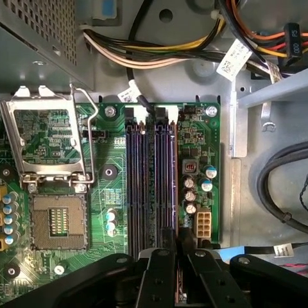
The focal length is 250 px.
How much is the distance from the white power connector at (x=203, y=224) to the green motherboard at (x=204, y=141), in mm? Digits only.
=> 59
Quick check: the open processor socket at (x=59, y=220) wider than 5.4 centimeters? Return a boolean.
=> false
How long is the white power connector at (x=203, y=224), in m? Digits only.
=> 0.02
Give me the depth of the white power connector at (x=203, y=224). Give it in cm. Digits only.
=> 18
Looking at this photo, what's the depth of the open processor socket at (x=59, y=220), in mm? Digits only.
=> 186
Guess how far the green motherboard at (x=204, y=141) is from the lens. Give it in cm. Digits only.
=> 18
